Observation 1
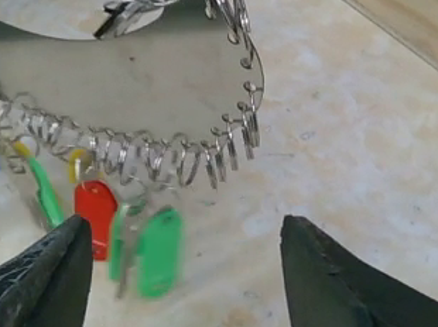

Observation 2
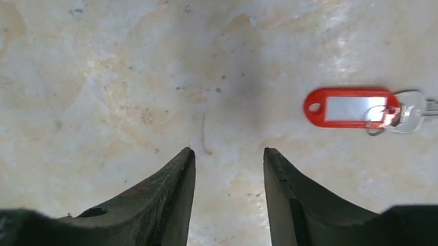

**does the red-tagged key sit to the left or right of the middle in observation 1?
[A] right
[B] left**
B

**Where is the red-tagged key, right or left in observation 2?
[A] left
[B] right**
B

